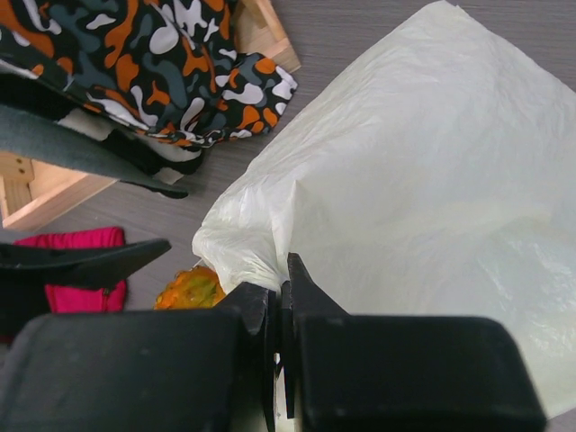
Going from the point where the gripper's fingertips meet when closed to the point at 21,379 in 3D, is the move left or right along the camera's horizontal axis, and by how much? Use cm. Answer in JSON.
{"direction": "left", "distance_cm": 2.1}

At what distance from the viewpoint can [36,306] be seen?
0.236 m

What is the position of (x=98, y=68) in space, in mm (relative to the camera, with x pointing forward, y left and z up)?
(332, 182, 140)

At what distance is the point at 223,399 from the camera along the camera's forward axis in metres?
0.034

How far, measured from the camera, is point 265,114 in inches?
20.07

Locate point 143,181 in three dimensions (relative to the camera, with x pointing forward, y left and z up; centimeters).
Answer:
(42.1, 17.5, 4.1)

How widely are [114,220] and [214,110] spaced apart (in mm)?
258

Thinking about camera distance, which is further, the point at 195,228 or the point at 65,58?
the point at 195,228

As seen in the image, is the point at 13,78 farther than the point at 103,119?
No

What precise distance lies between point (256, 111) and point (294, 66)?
3.34 inches

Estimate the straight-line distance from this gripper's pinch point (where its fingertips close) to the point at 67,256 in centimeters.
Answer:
18.9

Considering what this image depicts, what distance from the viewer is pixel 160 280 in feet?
1.754

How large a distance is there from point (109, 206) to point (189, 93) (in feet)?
0.921

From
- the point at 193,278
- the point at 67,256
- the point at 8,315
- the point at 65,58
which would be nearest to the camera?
the point at 8,315

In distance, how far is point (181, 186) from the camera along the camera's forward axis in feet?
1.799

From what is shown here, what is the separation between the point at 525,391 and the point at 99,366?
3.7 centimetres

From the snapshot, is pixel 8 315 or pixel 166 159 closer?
pixel 8 315

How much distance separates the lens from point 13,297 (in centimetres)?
22.4

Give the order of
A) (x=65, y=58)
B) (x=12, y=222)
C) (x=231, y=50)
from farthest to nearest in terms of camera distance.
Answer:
(x=12, y=222)
(x=231, y=50)
(x=65, y=58)

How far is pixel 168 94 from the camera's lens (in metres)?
0.403

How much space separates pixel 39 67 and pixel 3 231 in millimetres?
594

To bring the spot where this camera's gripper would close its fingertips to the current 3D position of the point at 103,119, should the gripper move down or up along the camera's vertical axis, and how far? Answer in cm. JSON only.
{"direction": "up", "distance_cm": 12.0}

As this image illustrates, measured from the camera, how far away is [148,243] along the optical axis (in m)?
0.290

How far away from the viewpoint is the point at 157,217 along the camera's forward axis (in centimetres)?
55.6

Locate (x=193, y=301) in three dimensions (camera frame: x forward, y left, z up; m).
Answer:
(0.341, 0.093, -0.084)

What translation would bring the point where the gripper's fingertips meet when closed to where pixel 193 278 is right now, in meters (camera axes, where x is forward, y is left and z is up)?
(0.209, 0.095, -0.046)

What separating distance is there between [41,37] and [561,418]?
58.1 cm
